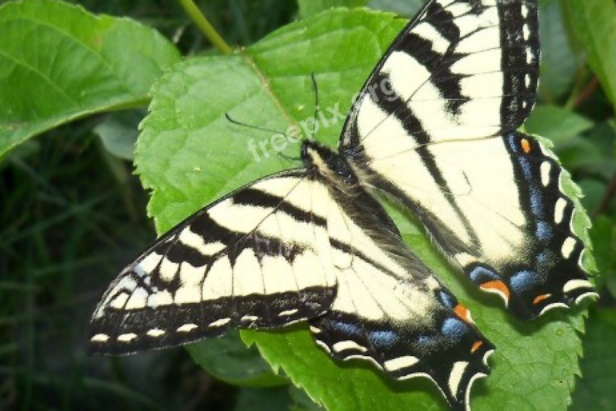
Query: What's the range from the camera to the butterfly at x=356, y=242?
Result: 0.212 meters
